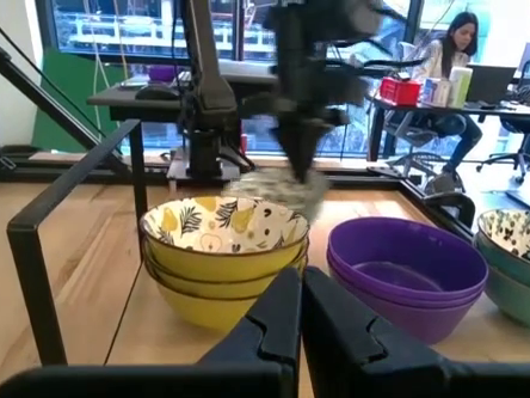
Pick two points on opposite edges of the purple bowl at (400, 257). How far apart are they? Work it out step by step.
Physical span ≈ 11.4 cm
Edges: (330, 257), (483, 261)
Span in the image = sqrt((483 - 330)^2 + (261 - 257)^2) = 153 px
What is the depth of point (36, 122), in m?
3.00
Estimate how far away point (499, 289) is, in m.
0.30
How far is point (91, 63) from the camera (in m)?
3.35
